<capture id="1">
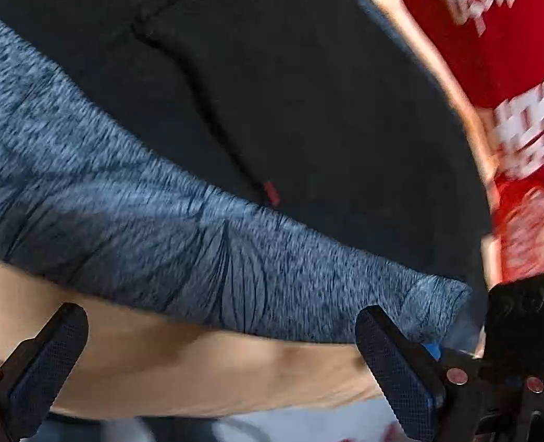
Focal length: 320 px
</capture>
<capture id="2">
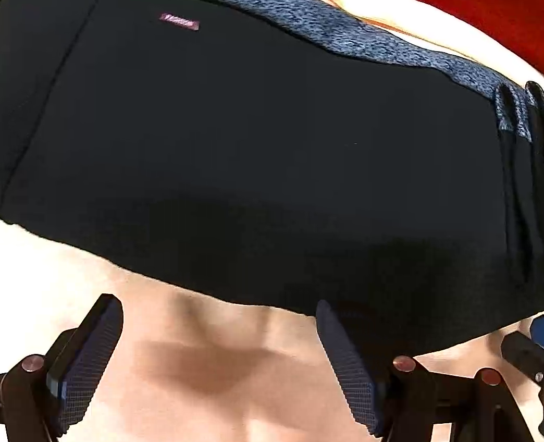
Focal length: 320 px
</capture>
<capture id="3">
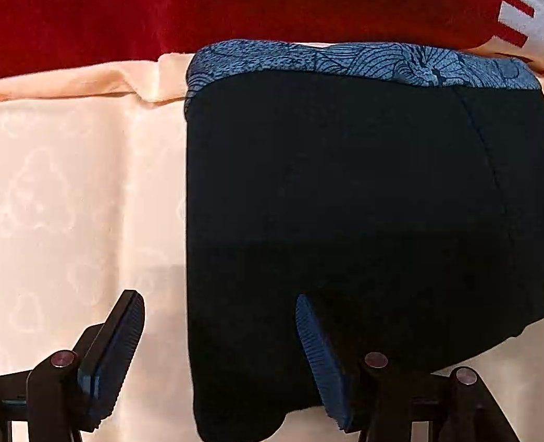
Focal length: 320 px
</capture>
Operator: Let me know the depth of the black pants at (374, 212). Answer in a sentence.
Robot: The camera is separated from the black pants at (374, 212) by 5.6 inches.
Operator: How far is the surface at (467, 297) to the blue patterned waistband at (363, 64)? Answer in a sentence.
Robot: A straight line from the surface at (467, 297) to the blue patterned waistband at (363, 64) would be 5.4 inches long.
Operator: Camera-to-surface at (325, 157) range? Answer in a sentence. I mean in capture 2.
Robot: The distance from the camera to the surface at (325, 157) is 6.9 inches.
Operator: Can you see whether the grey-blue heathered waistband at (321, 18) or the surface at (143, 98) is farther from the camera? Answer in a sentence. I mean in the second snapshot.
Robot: Of the grey-blue heathered waistband at (321, 18) and the surface at (143, 98), the one farther from the camera is the grey-blue heathered waistband at (321, 18).
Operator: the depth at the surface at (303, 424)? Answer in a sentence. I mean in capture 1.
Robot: The picture puts the surface at (303, 424) at a depth of 36.9 inches.
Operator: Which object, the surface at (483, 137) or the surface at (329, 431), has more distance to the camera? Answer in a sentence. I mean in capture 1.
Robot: As for the surface at (483, 137) and the surface at (329, 431), the farther away is the surface at (329, 431).
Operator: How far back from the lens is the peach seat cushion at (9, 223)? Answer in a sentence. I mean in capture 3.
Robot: The picture puts the peach seat cushion at (9, 223) at a depth of 8.0 inches.
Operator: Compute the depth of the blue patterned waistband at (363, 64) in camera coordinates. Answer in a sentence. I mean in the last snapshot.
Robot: The estimated depth of the blue patterned waistband at (363, 64) from the camera is 6.6 inches.
